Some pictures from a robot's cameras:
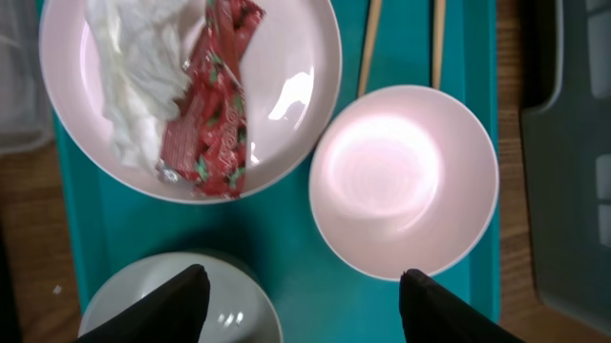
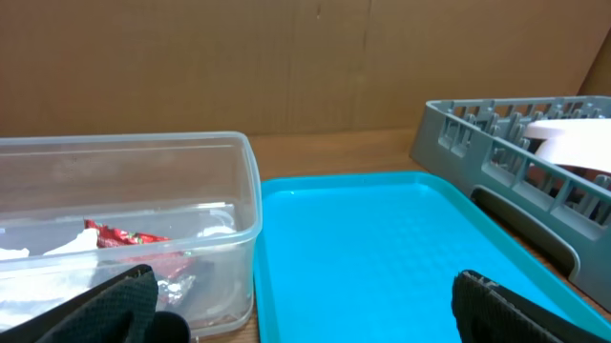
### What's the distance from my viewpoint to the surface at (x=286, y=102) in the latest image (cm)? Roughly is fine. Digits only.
61

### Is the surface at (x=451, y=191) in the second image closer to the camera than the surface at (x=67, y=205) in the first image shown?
no

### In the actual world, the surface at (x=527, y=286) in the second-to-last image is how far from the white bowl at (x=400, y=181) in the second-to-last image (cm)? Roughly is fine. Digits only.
15

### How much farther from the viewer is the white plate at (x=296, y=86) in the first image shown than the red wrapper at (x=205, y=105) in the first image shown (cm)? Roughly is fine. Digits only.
3

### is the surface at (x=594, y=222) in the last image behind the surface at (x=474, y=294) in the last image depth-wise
yes

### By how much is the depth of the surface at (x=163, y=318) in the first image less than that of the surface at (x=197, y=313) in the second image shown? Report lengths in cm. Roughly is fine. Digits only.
16

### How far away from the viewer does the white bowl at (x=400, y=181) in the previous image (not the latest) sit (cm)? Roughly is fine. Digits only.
23

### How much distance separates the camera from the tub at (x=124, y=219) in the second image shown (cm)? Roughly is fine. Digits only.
37

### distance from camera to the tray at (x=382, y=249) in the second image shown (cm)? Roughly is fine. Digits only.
35

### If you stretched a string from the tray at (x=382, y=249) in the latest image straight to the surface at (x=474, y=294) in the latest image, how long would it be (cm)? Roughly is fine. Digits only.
28

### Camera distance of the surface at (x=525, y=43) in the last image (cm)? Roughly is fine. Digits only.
69

